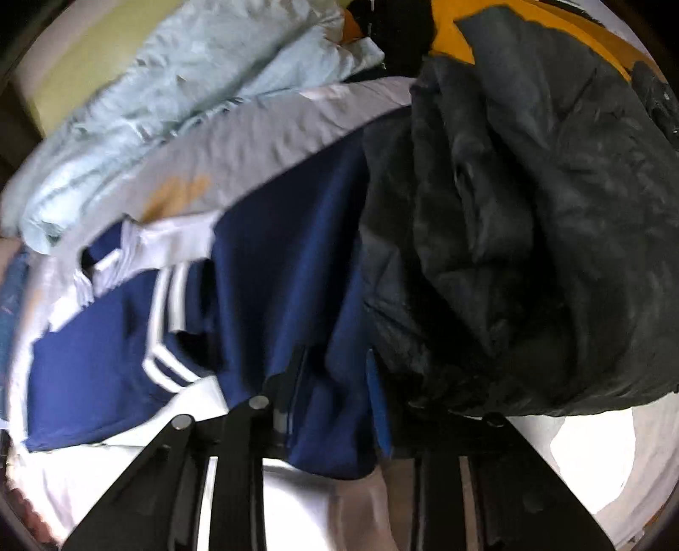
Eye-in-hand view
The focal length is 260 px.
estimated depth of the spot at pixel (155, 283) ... 17.4 cm
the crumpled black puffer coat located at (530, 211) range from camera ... 5.9 cm
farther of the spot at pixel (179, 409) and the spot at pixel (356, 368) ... the spot at pixel (179, 409)
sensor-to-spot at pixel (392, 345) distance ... 8.4 cm
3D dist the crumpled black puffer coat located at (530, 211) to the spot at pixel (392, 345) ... 6.2 cm
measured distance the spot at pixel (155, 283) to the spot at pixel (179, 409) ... 10.1 cm
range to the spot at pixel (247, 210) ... 19.8 cm
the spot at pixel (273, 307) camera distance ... 15.0 cm
